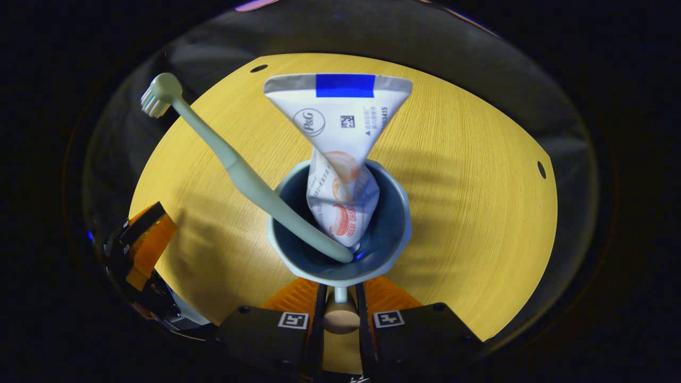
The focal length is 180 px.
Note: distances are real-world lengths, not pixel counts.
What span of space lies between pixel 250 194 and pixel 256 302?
0.196 metres

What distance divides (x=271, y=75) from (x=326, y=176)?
37.3cm

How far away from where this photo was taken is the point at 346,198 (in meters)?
0.082

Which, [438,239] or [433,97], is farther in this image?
[433,97]

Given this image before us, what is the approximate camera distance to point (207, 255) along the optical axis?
174 mm

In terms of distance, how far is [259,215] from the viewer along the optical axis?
0.189m

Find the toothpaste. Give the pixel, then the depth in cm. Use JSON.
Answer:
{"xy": [340, 154], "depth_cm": 6.6}

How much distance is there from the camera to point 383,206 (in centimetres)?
10.3

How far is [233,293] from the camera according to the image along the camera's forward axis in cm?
16.0

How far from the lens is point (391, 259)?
0.074m

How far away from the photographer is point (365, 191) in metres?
0.087

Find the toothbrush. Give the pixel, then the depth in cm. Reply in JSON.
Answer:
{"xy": [234, 165], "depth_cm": 5.6}

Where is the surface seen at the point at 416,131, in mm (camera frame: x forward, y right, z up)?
(212, 109, 107)

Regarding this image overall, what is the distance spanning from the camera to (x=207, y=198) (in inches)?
7.63

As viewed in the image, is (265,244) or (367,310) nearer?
(367,310)

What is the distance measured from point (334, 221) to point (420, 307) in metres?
0.075

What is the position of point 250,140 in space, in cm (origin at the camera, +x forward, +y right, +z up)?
(21.4, -13.2, 9.3)

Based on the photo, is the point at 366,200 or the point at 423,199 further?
the point at 423,199

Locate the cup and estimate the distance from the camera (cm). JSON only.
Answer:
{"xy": [391, 229], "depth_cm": 9.3}

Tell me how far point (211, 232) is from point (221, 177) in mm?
90
